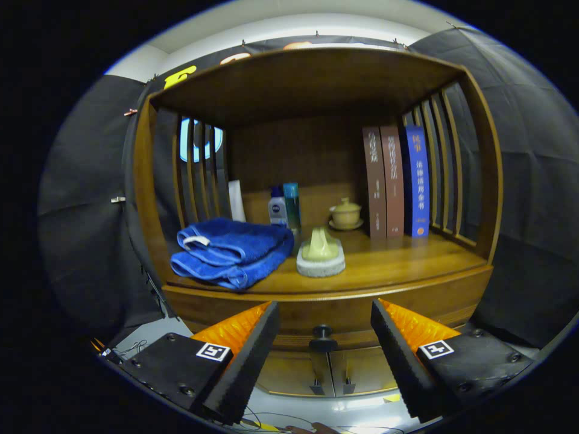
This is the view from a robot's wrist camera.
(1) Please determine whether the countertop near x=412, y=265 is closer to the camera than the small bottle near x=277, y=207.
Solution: Yes
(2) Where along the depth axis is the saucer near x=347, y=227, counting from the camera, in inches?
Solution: It's 18 in away.
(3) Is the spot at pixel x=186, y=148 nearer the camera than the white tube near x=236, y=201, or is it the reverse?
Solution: Closer: the spot at pixel x=186, y=148
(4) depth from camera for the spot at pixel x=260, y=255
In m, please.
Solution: Roughly 0.29 m.
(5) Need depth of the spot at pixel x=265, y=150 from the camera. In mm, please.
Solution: 556 mm, roughly.
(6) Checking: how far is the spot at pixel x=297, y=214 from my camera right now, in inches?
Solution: Depth: 20 in.
